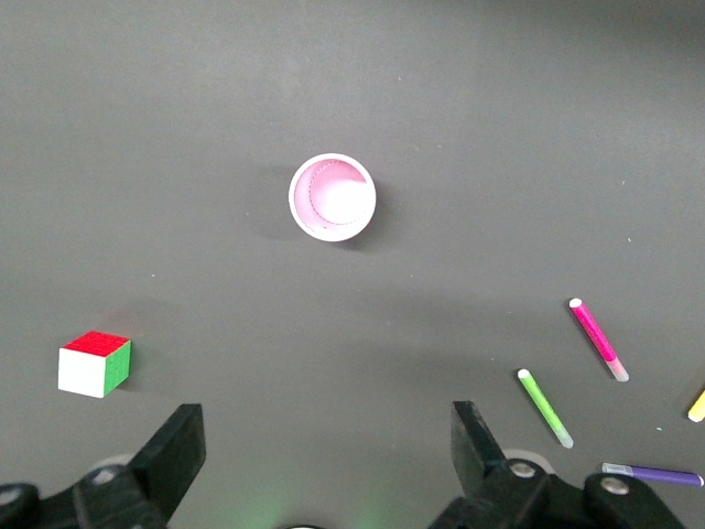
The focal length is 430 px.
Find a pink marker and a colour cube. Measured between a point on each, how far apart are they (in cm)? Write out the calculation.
Pink marker: pixel (578, 308), depth ≈ 53.8 cm
Colour cube: pixel (94, 363), depth ≈ 52.6 cm
Gap in the image plane ≈ 61.2 cm
Depth gap = 53.8 - 52.6 = 1.2 cm
Distance = √(gap in the image plane² + depth gap²) = √(61.2² + 1.2²) = 61.2 cm
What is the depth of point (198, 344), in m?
0.585
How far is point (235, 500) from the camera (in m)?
0.640
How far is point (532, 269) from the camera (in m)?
0.540
